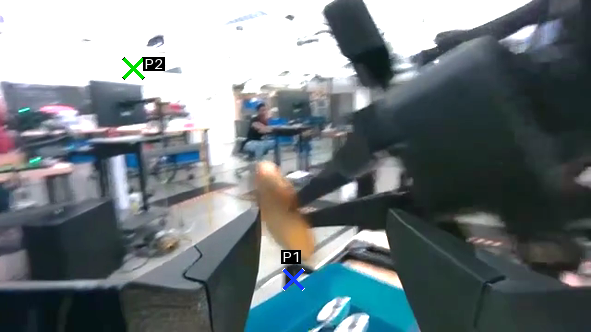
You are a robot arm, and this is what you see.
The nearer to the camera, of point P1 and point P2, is point P1.
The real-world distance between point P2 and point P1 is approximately 528 cm.
